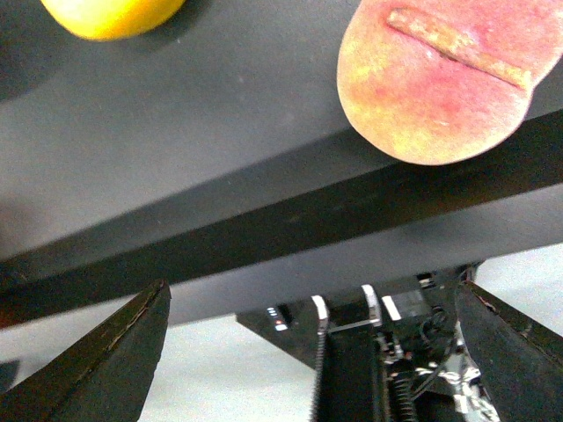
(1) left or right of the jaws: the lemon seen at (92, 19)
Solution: From what I can see, left.
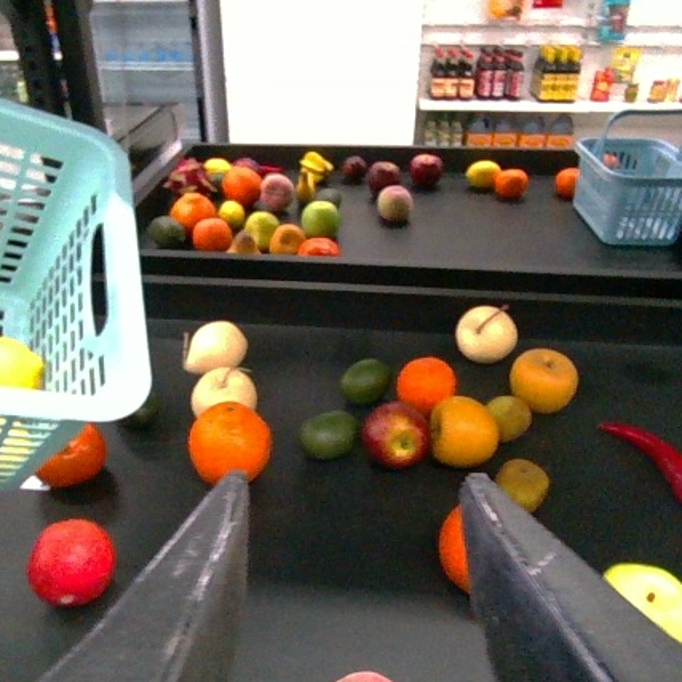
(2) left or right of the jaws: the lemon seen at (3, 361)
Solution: From what I can see, left.
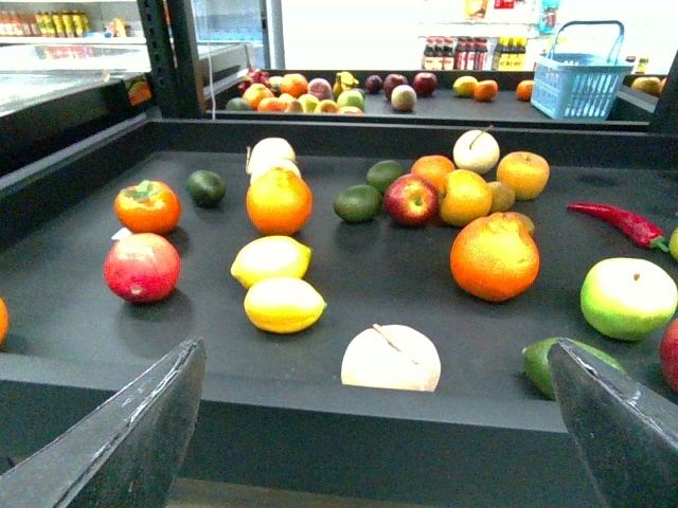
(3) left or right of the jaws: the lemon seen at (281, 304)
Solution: From what I can see, left.
